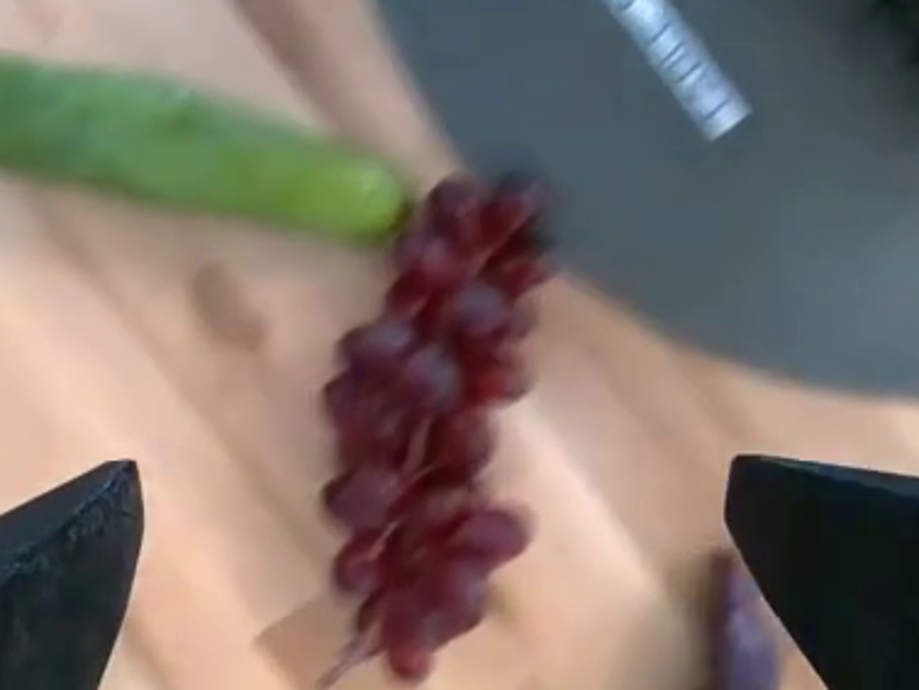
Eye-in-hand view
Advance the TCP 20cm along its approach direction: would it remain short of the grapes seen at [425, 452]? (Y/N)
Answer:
N
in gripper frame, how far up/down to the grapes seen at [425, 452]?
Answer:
5.5cm down
